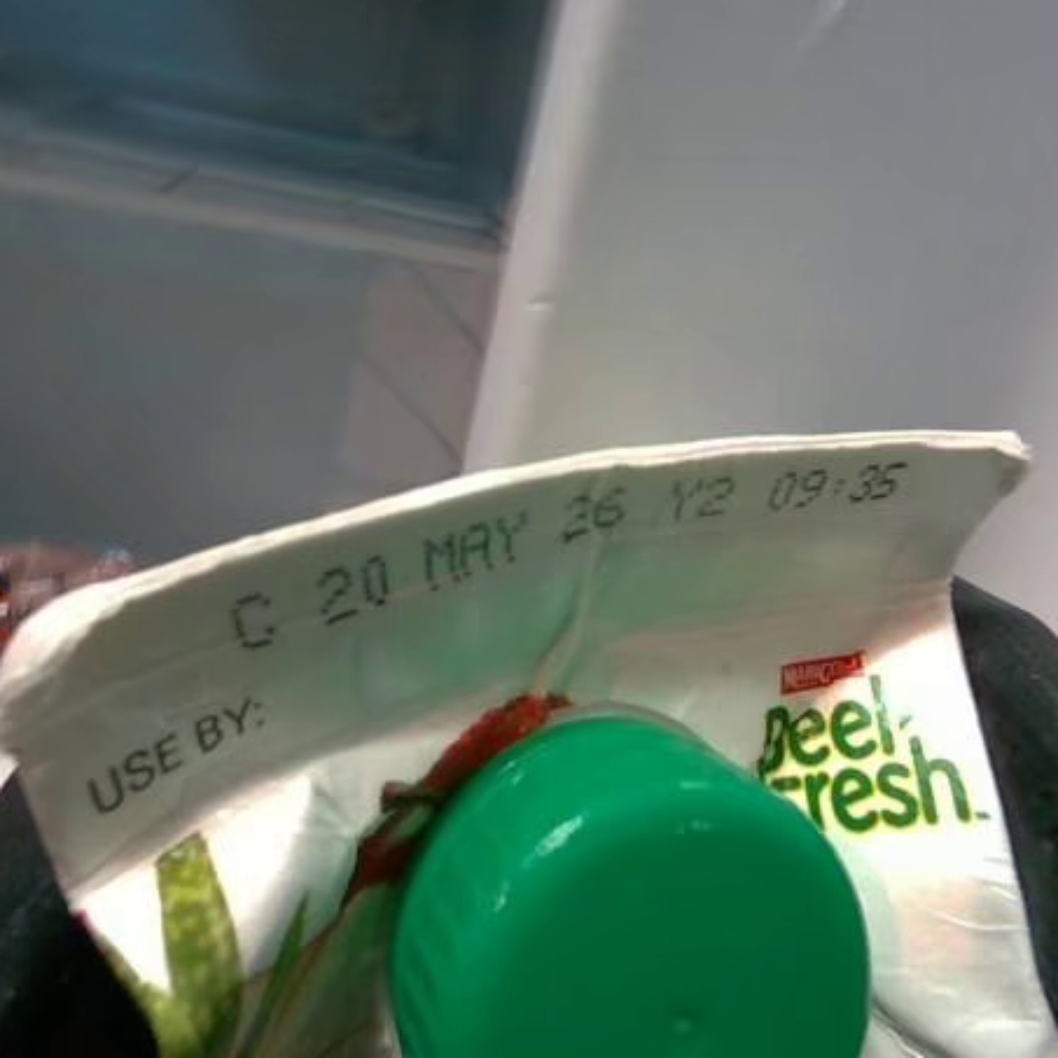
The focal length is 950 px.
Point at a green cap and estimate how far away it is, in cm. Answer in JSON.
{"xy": [620, 900], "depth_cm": 5.8}
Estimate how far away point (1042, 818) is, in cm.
6.6
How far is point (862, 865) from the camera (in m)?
0.07
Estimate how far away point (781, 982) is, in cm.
6.1
